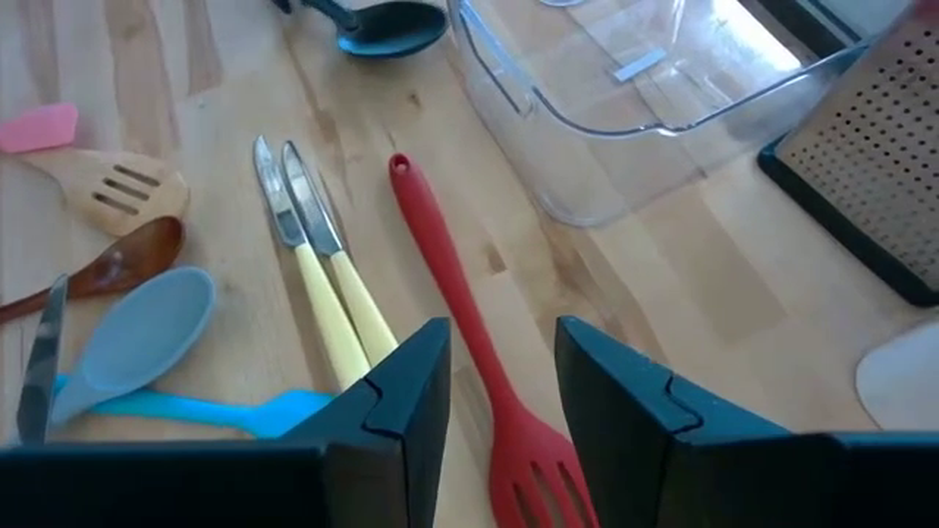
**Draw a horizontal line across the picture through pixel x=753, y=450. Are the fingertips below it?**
No.

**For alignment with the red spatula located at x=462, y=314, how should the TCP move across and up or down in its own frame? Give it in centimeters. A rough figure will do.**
In the gripper's frame, pointing the fingers straight at the red spatula located at x=462, y=314 calls for a shift of 1 cm to the left and 7 cm down.

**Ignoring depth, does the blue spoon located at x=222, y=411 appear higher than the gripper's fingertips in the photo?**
No.

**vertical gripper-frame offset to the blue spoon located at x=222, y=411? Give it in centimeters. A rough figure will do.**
In the wrist view, the vertical jog that puts the tool tip in line with the blue spoon located at x=222, y=411 is 12 cm down.

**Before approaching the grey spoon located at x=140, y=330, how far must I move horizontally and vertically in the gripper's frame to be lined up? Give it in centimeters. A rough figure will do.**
To line the gripper up with the grey spoon located at x=140, y=330 in its own frame, it should move 20 cm to the left and 8 cm down.

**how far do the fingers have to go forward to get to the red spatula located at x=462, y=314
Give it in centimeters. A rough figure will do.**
Along the tool axis, the red spatula located at x=462, y=314 sits beyond the tool tip by 15 cm.

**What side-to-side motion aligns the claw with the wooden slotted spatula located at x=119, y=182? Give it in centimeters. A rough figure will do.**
Centering the tool tip on the wooden slotted spatula located at x=119, y=182 calls for a sideways translation of 26 cm to the left.

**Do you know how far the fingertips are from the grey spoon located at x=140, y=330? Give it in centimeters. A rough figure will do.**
From the fingertips, the distance to the grey spoon located at x=140, y=330 comes to 26 cm.

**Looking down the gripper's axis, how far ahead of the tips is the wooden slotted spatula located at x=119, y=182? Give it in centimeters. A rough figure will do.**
To be level with the wooden slotted spatula located at x=119, y=182, the gripper must still advance 23 cm.

